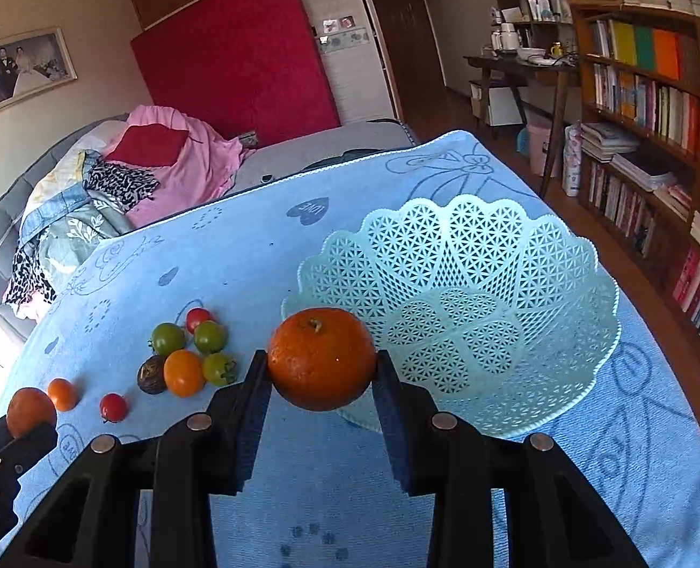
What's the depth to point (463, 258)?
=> 27.2 cm
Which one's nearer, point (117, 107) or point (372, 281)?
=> point (372, 281)
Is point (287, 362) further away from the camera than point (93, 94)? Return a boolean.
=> false
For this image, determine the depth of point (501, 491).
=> 13.5 cm
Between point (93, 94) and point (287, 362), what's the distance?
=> 316.0 cm
